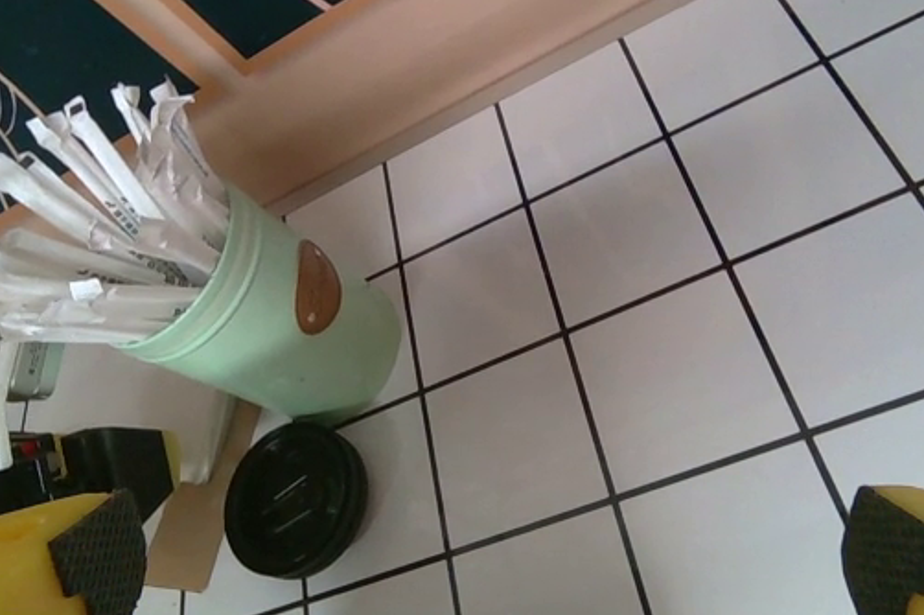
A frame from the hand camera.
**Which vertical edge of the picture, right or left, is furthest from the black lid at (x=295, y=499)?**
right

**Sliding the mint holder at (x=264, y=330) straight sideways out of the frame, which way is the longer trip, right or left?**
right

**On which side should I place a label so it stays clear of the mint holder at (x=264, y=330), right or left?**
right

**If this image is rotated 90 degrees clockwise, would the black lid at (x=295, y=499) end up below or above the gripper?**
above

